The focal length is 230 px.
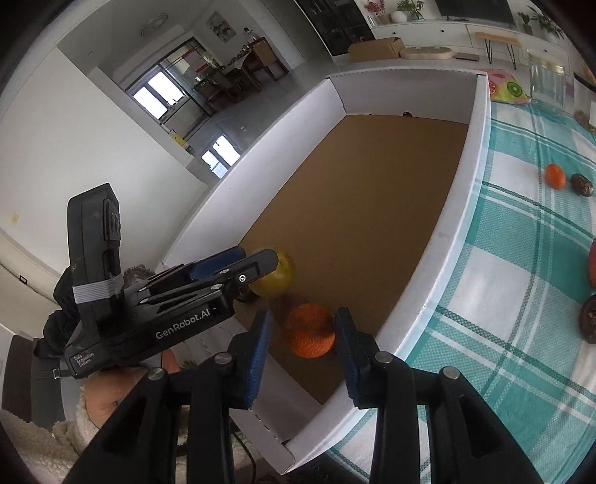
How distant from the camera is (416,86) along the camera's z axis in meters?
0.256

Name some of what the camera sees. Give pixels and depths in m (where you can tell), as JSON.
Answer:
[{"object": "orange", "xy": [311, 329], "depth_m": 0.114}, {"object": "yellow fruit", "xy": [277, 277]}, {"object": "checked teal tablecloth", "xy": [521, 260]}]

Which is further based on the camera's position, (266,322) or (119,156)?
(119,156)

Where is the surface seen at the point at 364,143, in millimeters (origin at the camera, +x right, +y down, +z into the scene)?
(104, -186, 337)

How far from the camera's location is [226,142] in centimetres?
243.6

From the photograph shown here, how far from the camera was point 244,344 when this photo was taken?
0.287 ft

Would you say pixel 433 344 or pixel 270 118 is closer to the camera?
pixel 433 344

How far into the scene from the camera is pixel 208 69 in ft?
11.149

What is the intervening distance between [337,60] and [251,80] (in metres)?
1.582

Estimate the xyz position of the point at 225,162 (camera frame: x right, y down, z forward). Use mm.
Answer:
(-775, -959, 2107)

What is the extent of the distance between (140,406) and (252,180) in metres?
0.337

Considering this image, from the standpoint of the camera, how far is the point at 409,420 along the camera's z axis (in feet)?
0.148

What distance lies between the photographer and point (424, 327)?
0.603ft

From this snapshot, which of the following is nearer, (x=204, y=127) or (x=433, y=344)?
(x=433, y=344)

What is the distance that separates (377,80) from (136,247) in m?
2.082

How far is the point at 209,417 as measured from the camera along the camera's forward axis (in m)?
0.048

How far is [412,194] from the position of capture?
0.825ft

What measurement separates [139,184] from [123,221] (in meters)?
0.335
